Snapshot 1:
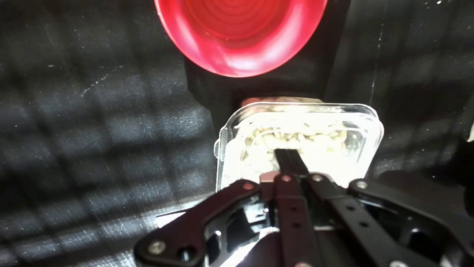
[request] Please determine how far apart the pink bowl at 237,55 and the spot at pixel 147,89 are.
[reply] 91 mm
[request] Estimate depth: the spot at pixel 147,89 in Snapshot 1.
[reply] 255 mm
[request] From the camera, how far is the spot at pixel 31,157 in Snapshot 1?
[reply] 271 mm
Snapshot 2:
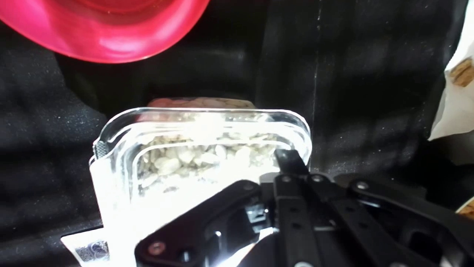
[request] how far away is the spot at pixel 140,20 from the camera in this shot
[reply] 179 mm
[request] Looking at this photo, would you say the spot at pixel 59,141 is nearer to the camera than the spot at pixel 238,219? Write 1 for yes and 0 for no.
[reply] 0
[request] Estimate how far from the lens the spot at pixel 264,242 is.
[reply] 90 mm
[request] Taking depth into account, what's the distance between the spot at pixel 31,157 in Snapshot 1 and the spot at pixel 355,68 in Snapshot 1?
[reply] 339 mm
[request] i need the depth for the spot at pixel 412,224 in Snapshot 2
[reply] 102 mm
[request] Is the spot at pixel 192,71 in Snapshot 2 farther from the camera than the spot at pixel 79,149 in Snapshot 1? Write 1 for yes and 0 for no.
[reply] 0
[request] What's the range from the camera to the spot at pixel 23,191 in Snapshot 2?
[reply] 240 mm
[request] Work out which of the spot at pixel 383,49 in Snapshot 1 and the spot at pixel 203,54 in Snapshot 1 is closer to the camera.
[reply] the spot at pixel 203,54 in Snapshot 1
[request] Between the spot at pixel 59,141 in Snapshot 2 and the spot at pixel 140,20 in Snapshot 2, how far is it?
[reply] 122 mm
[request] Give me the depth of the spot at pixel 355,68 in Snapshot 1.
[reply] 280 mm
